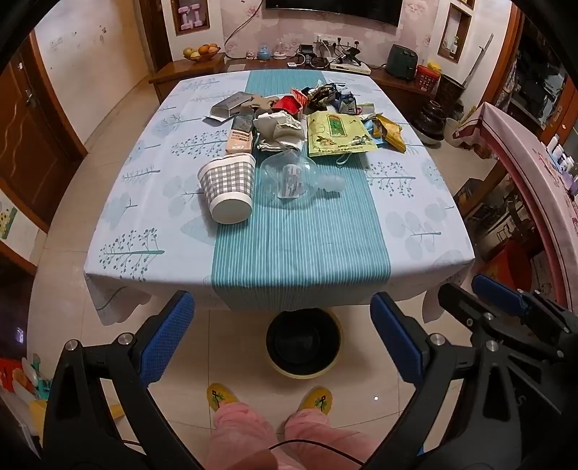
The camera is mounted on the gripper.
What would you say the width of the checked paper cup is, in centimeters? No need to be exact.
7
